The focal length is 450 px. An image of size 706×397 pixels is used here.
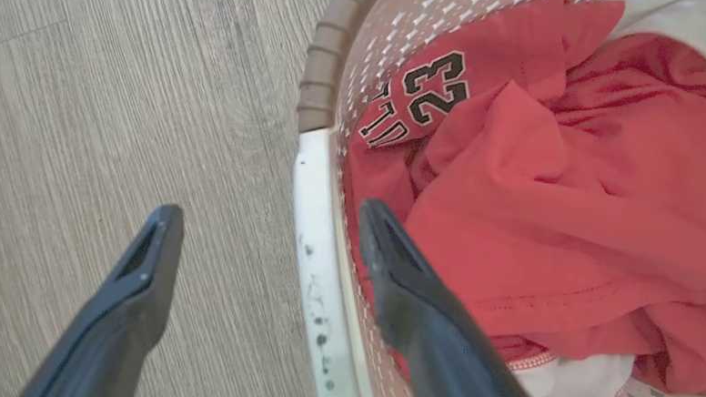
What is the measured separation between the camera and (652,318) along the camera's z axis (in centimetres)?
22.6

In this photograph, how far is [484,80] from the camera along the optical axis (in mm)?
213

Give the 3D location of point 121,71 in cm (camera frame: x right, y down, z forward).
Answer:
(-14.7, -8.1, 25.7)

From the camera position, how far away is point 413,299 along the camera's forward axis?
83 mm

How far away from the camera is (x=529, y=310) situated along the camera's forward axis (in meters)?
0.216

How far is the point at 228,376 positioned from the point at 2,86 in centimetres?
23.9

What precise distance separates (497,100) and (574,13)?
59mm

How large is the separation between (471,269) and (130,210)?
0.655ft

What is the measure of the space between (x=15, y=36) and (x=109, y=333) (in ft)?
0.950

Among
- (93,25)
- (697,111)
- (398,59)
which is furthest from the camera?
(93,25)

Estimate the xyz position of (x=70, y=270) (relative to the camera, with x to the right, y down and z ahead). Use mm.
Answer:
(-179, 47, 262)

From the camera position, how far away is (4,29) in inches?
9.80

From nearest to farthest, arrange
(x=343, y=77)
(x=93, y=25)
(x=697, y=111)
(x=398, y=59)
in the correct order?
(x=343, y=77), (x=398, y=59), (x=697, y=111), (x=93, y=25)

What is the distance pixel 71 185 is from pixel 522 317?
264 millimetres

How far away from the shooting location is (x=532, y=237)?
0.677ft

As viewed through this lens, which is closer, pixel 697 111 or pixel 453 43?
pixel 453 43

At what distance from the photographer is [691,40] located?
21.7 centimetres

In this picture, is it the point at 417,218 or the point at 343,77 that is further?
the point at 417,218

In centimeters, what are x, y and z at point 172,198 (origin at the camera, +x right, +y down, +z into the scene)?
(-11.3, 0.0, 26.5)

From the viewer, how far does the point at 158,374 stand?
273 mm

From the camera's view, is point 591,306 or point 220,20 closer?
point 591,306

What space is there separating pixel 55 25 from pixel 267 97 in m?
0.149

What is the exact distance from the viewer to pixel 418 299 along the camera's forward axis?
0.082 metres
